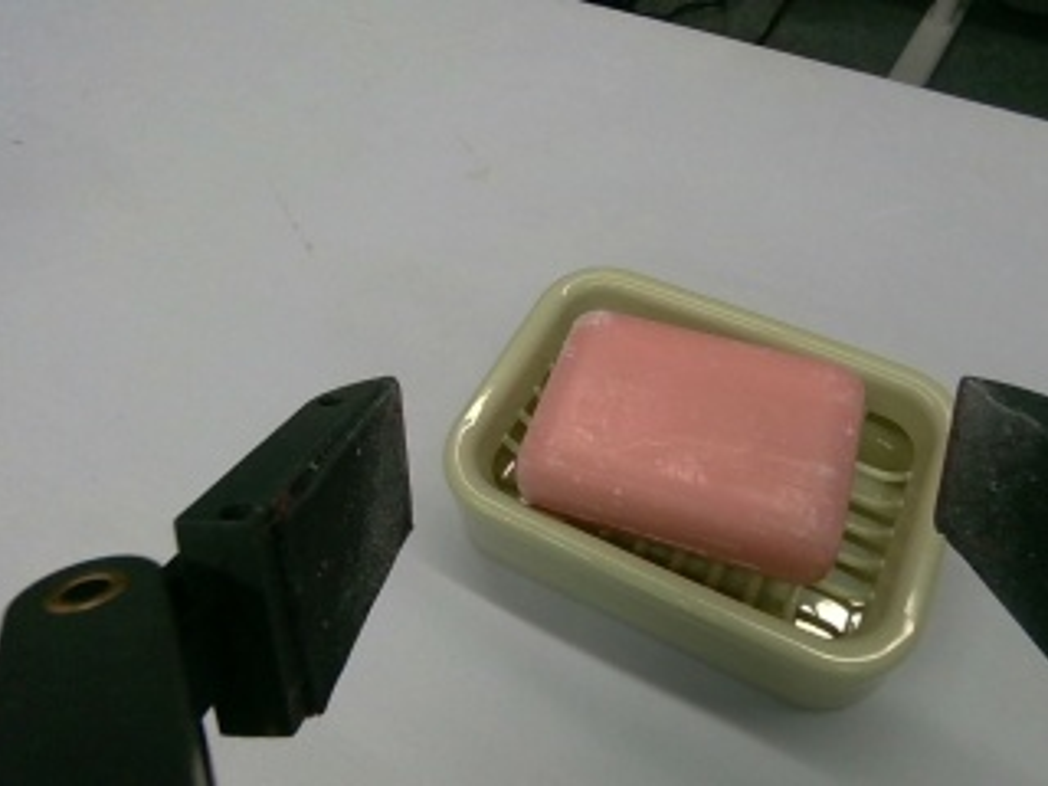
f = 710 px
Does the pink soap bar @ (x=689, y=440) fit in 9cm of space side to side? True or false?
true
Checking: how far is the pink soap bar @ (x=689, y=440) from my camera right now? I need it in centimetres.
It's about 16.5cm away.
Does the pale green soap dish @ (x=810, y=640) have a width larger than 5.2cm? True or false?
true
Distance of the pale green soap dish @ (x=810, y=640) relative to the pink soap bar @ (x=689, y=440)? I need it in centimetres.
I get 5.1cm.
